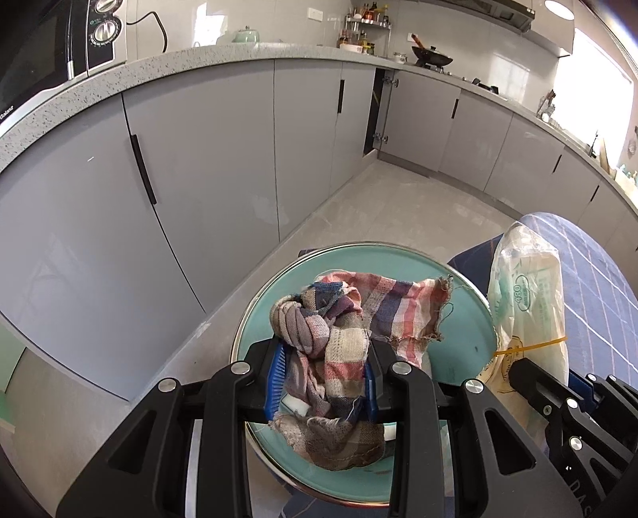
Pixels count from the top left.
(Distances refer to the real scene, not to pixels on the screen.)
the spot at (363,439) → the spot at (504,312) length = 9.8 cm
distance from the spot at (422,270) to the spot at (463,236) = 126.3 cm
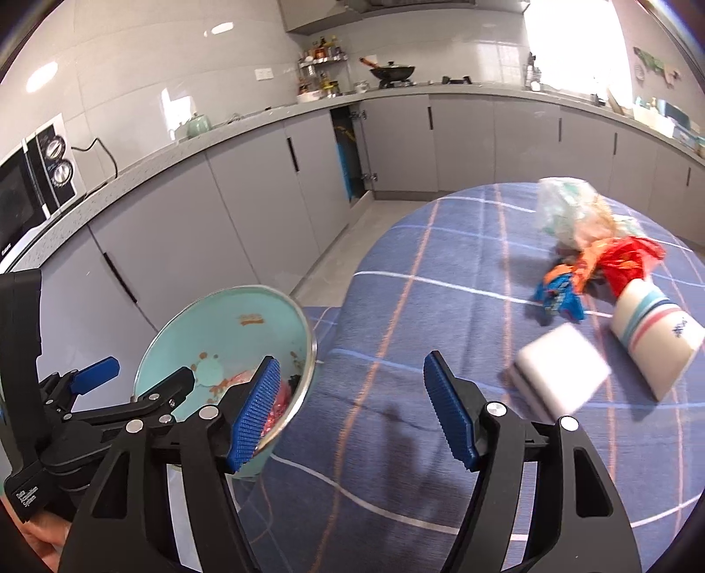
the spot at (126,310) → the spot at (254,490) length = 55.4 cm
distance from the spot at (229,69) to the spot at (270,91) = 39.5 cm
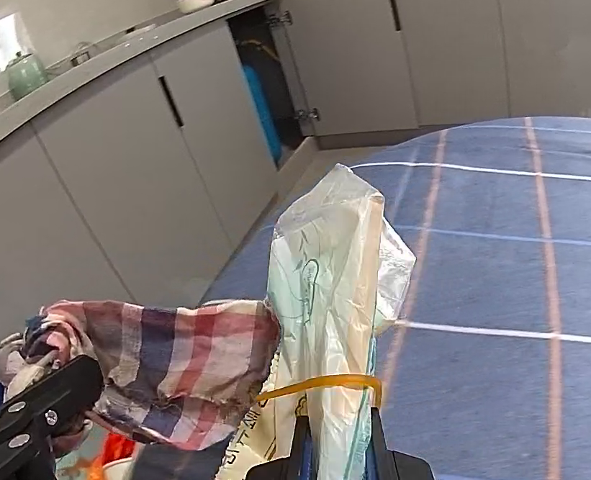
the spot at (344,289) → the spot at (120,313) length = 10.4 cm
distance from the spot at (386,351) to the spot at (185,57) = 112.6 cm
